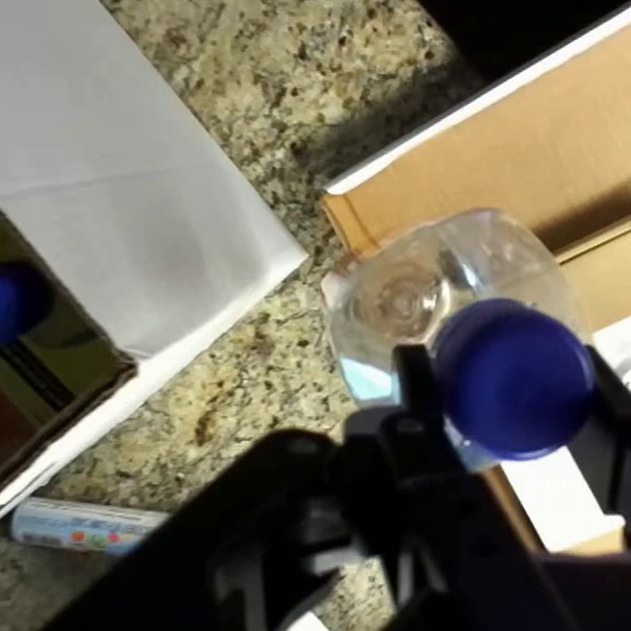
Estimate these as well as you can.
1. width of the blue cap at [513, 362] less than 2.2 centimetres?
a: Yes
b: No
b
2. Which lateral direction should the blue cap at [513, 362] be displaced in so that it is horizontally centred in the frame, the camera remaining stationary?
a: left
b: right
a
